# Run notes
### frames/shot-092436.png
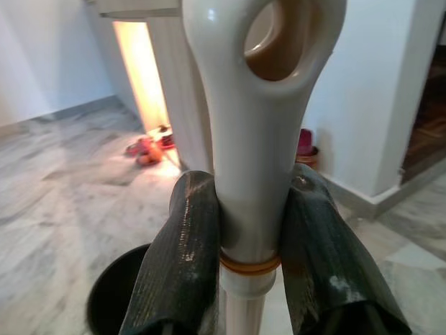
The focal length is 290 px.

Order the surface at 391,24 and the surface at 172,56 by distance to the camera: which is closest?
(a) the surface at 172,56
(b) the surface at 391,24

b

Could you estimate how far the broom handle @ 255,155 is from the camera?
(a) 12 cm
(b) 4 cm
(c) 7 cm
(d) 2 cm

c

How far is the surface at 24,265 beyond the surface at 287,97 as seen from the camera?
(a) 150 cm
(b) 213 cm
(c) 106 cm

c

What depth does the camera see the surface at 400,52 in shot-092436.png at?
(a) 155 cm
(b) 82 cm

b

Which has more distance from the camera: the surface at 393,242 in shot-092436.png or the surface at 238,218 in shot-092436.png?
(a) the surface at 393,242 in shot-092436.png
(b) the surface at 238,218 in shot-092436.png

a

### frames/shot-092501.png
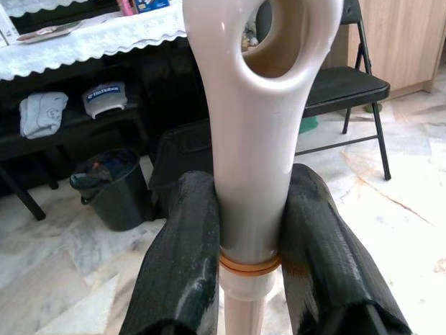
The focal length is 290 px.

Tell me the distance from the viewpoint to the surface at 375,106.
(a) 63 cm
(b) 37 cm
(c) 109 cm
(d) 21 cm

c

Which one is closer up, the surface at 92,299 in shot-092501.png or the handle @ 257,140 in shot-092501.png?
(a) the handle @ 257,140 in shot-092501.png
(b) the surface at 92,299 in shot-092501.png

a

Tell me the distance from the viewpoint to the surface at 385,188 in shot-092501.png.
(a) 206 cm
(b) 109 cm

b

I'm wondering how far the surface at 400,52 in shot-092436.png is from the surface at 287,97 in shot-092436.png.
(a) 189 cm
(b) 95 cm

b

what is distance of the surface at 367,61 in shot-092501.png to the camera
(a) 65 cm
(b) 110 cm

b

